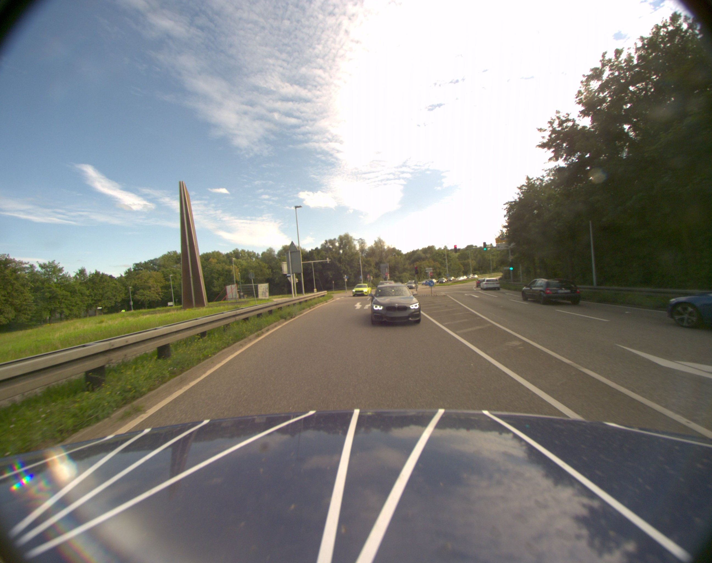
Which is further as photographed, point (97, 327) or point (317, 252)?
point (317, 252)

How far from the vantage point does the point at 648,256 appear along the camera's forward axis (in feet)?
48.5

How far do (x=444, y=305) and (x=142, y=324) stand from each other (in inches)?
648

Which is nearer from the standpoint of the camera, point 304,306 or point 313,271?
point 304,306

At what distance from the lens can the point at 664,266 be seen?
14138 millimetres

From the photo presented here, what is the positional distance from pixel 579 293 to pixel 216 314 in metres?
19.4

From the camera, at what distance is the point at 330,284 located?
73.6 meters

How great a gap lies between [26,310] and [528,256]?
274 ft

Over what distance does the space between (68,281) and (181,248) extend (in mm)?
54443

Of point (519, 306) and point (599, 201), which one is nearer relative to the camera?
point (519, 306)

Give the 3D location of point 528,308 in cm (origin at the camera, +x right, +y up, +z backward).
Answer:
(861, -123, -1260)

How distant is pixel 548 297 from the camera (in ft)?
41.4

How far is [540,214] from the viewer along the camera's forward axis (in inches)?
922

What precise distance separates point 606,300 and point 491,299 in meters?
6.35

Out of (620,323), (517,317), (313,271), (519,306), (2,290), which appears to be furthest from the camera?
(313,271)

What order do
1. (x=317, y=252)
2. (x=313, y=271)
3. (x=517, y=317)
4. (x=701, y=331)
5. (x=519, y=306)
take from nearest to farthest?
1. (x=701, y=331)
2. (x=517, y=317)
3. (x=519, y=306)
4. (x=317, y=252)
5. (x=313, y=271)

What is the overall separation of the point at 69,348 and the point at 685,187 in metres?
21.9

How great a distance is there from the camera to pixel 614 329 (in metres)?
7.35

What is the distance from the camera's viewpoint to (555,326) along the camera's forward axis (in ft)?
26.9

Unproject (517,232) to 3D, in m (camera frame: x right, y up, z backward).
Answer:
(15.51, 4.93, -24.16)

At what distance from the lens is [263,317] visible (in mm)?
10878

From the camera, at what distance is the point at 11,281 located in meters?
41.7

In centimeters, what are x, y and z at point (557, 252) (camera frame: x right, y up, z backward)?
(1939, 310, -2421)
